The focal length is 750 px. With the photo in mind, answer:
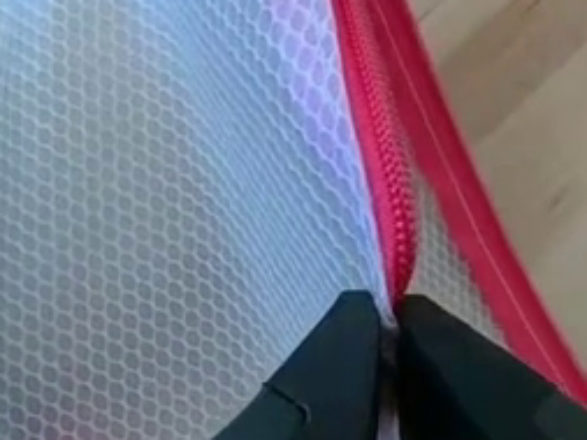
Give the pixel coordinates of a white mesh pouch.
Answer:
(61, 211)

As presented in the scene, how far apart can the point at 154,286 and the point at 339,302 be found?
0.115m

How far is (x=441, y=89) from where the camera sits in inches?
9.71

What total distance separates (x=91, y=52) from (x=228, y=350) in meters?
0.092

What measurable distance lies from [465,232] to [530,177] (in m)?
0.034

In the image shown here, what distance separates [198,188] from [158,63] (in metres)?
0.037

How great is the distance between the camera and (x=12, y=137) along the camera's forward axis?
208 mm

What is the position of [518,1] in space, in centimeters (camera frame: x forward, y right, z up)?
(26.0, 7.9, 7.7)

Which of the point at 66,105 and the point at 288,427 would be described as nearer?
the point at 288,427

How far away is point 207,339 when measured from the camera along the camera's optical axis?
0.205 meters

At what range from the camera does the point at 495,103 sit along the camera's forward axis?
9.94 inches

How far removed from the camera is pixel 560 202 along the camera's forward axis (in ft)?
0.829

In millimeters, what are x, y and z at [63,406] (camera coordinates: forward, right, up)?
(200, -60, -49)

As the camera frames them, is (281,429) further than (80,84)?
No

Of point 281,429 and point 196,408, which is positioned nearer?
point 281,429

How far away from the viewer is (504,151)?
0.823ft

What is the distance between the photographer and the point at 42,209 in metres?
0.206

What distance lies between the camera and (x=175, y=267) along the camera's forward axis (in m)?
0.206
